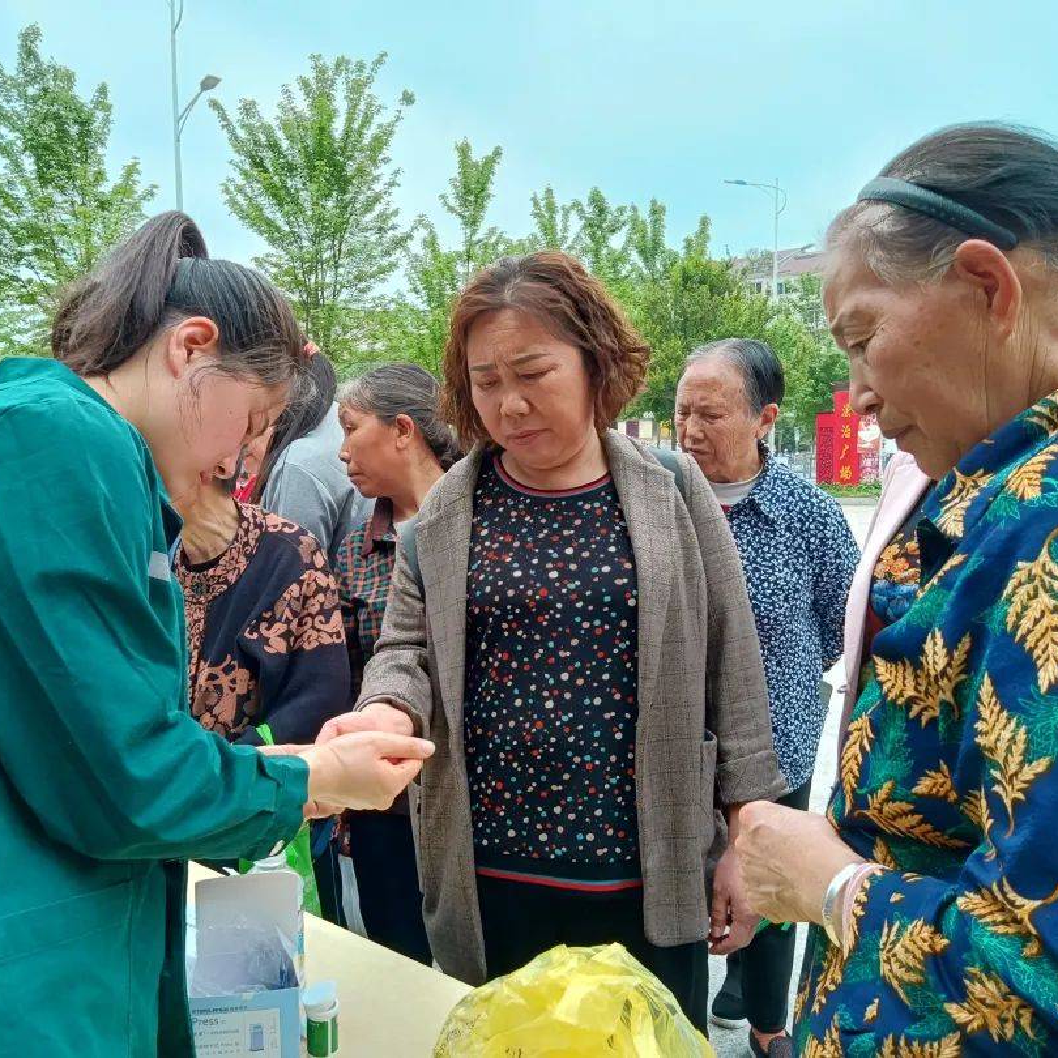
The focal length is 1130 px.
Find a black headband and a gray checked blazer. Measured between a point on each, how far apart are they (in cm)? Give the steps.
Black headband: pixel (938, 209), depth ~ 92.0 cm
Gray checked blazer: pixel (672, 699), depth ~ 144.1 cm
Difference in the image plane ~ 49.0 cm
Depth difference = 144.1 - 92.0 = 52.1 cm
Distance = sqrt(difference in the image plane**2 + depth difference**2) = sqrt(49.0**2 + 52.1**2) = 71.5 cm
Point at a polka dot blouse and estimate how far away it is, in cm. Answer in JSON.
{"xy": [553, 686], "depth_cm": 145.8}
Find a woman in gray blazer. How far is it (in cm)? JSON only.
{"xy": [574, 657], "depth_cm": 145.7}
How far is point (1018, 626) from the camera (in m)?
0.793
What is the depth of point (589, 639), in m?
1.457
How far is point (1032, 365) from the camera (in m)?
0.919
